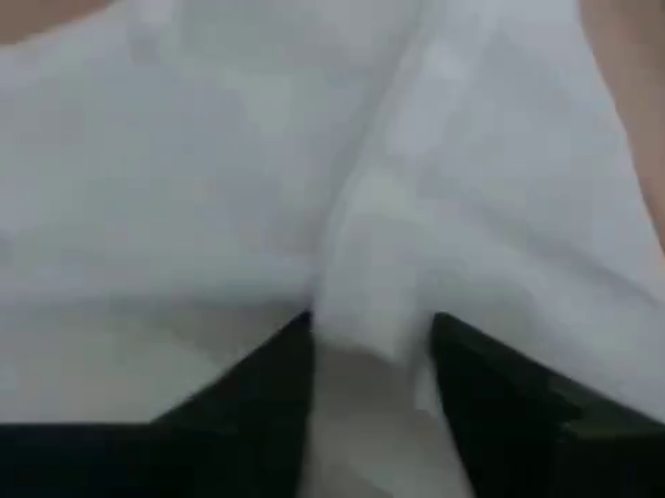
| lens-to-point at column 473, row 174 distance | 0.13 meters. |
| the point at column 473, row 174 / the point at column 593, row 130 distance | 0.05 meters. |
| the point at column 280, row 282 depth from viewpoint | 0.12 meters. |
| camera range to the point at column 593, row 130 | 0.14 meters. |
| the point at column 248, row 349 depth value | 0.12 meters. |
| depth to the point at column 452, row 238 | 0.13 meters. |
